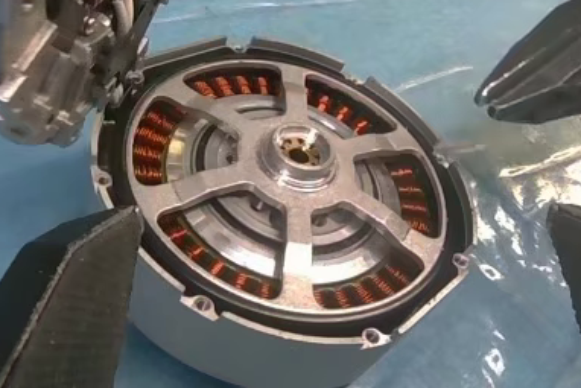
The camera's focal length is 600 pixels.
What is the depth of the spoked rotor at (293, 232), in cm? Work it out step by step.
Physical size ~ 8.1 cm
Edge pixels: (124, 106), (413, 323)
Apparent size = sqrt((413 - 124)**2 + (323 - 106)**2) = 361 px
Depth = focal length * physical size / apparent size = 600 * 8.1 / 361 = 13.5 cm
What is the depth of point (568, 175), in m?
0.244
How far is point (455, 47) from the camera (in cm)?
28.5
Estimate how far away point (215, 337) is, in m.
0.118
